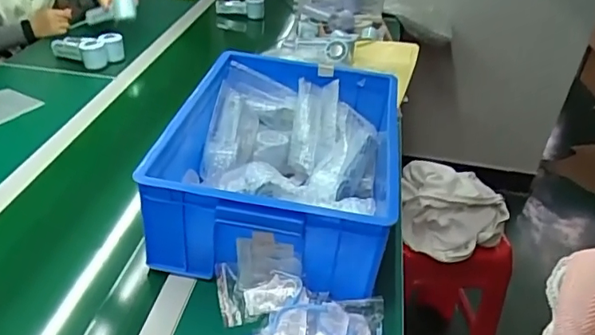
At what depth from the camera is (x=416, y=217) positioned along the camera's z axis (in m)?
1.14

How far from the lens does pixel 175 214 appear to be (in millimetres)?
714

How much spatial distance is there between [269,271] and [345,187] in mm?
226

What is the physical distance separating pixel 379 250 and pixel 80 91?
864 millimetres

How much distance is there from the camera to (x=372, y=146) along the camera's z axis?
946 millimetres

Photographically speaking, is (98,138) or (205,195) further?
(98,138)

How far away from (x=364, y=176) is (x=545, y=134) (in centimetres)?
158.9

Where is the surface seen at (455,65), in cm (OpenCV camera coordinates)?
(53.1, -34.3, 180.6)

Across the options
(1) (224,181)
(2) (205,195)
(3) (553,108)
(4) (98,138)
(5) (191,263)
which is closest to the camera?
(2) (205,195)

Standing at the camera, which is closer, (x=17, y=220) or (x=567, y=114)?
(x=17, y=220)

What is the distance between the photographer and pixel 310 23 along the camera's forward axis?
1.42m

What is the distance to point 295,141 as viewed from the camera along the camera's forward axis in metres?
0.97

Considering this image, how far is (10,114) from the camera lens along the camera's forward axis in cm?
111.8

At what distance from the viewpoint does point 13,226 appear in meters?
1.44

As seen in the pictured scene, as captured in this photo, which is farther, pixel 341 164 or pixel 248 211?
pixel 341 164

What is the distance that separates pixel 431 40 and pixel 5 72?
1134 mm

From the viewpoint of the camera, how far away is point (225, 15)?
1.65m

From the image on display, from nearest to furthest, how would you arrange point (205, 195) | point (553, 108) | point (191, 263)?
point (205, 195) < point (191, 263) < point (553, 108)

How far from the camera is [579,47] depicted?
2.21 metres

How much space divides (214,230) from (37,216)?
3.156 feet

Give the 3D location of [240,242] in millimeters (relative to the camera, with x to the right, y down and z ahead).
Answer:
(-78, 103, 734)

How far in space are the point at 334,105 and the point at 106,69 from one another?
618 mm

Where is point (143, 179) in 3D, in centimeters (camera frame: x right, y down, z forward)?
(-19.8, 1.6, 69.2)
